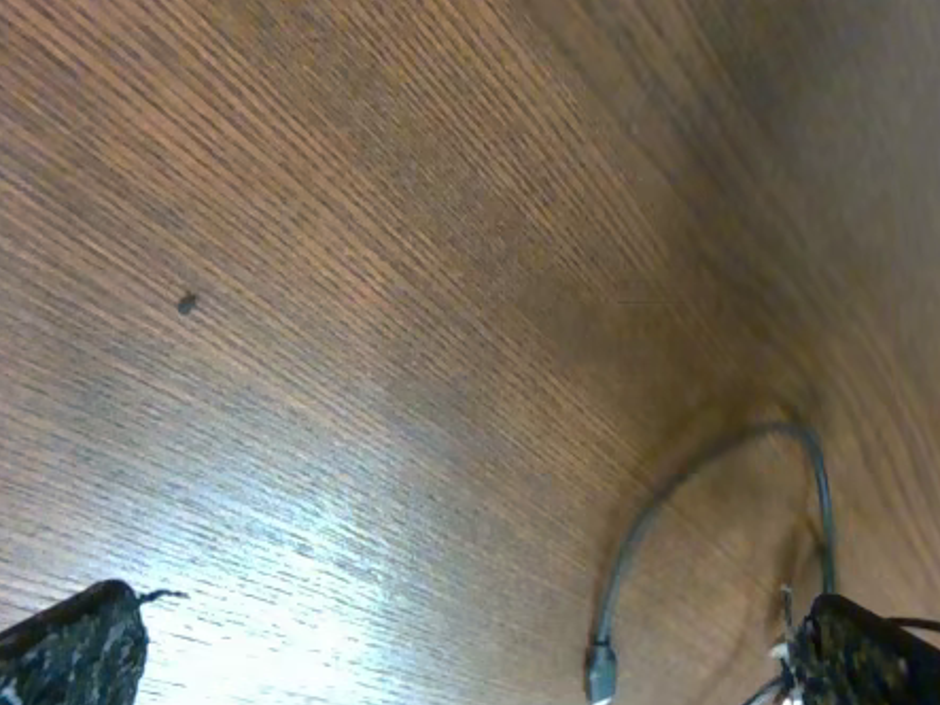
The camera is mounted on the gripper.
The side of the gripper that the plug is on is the right.
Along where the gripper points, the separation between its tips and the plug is 12.3 centimeters.
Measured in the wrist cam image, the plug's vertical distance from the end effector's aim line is 14.1 centimeters down.
